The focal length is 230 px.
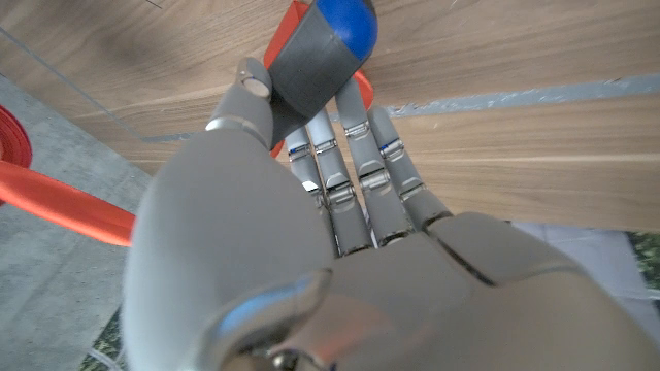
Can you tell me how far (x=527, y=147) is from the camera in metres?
0.30

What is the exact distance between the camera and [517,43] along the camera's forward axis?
0.697ft

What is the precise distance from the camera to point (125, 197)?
0.76 meters

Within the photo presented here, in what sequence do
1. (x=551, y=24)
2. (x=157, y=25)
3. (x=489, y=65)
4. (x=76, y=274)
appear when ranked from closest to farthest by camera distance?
1. (x=551, y=24)
2. (x=489, y=65)
3. (x=157, y=25)
4. (x=76, y=274)

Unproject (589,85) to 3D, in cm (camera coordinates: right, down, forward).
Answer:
(25.6, -9.5, 22.3)

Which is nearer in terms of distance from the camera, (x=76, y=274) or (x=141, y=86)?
(x=141, y=86)

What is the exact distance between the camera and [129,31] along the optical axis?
32.9 cm

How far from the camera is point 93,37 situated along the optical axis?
360 millimetres

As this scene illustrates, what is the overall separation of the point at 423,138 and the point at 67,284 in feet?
3.22

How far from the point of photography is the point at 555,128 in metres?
0.27

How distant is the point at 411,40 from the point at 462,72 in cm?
6.5

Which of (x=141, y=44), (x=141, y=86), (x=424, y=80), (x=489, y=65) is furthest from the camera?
(x=141, y=86)

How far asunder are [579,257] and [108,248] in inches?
45.71

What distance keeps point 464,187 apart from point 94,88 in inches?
29.21

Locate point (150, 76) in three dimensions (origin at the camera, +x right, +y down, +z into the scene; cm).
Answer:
(-30.2, -18.2, 39.6)

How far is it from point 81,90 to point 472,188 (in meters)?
0.80

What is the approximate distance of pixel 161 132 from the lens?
0.54 meters

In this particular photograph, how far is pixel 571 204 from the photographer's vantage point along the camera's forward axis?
355 millimetres

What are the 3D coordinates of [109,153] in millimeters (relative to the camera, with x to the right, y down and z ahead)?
(-678, -111, 723)

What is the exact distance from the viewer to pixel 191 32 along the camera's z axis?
0.30 m

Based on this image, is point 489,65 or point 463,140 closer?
point 489,65

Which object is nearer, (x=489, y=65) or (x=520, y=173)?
(x=489, y=65)

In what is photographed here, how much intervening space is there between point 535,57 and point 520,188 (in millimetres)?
208
